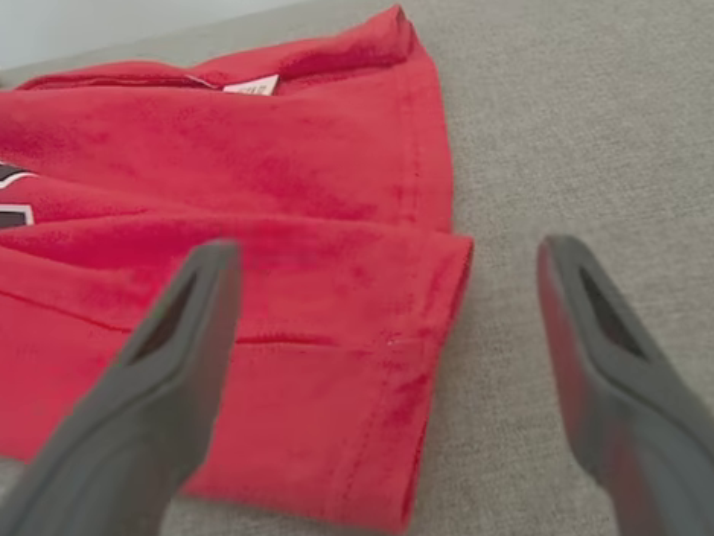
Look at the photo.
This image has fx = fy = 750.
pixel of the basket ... Not in the image.
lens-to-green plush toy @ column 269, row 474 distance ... Not found.
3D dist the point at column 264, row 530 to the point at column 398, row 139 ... 14.3 centimeters.
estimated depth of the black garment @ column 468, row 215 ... Not in view.
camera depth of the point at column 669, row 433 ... 7.8 centimeters.
